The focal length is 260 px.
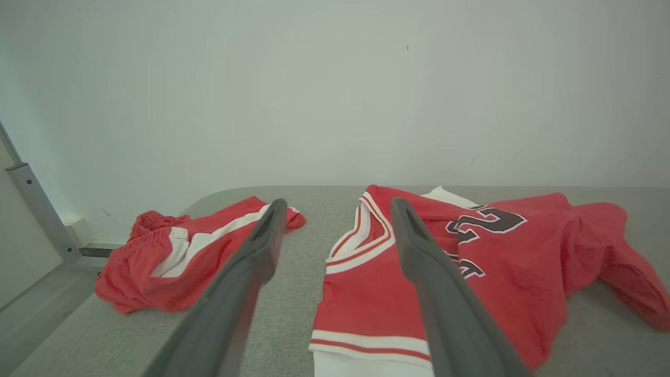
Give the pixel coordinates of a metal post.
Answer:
(36, 209)

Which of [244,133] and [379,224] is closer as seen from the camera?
[379,224]

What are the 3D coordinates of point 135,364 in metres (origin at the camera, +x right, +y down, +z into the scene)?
(-0.173, 0.142, 0.211)

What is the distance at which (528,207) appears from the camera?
302mm

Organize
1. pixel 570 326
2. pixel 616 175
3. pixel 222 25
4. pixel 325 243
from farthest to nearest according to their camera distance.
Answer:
pixel 616 175 → pixel 222 25 → pixel 325 243 → pixel 570 326

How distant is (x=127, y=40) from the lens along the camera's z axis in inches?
21.93

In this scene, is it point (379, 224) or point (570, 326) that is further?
point (379, 224)

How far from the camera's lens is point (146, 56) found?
0.570m

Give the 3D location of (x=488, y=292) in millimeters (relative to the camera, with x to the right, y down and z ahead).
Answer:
(134, 81, 220)

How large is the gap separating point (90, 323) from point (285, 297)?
0.677ft

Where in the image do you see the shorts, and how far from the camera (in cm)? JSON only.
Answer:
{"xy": [172, 272], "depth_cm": 23.9}

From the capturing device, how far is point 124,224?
77.8 centimetres

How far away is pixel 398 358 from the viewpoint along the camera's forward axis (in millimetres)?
196

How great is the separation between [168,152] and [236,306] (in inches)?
29.34

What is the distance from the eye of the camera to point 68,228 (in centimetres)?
73.8

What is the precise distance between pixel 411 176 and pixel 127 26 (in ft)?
2.456

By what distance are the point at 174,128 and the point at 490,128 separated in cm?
77.4

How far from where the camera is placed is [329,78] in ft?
1.861

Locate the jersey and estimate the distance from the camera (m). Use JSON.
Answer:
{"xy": [502, 282], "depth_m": 0.229}

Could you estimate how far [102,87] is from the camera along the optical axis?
0.605 meters
